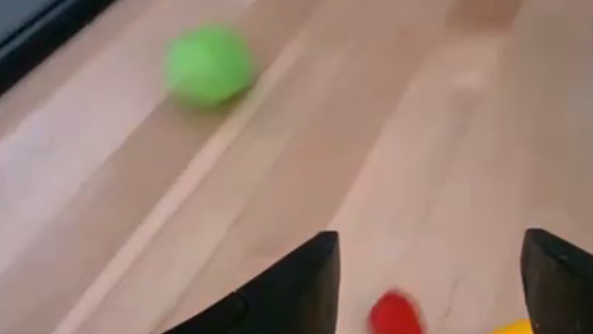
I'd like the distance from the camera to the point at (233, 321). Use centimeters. 6.8 centimeters
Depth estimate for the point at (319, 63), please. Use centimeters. 34.3 centimeters
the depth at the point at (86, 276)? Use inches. 10.2 inches
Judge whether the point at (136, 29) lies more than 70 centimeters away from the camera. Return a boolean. false
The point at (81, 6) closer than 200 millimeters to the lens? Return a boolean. false
